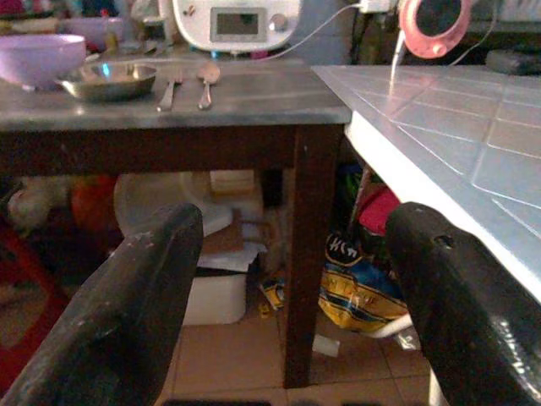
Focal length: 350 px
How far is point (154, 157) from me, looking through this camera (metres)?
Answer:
0.462
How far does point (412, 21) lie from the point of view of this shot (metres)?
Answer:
0.662
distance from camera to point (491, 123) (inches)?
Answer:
16.0
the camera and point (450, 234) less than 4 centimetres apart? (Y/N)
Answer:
N
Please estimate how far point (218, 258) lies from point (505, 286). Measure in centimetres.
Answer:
83.6
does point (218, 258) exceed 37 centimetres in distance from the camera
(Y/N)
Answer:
Y
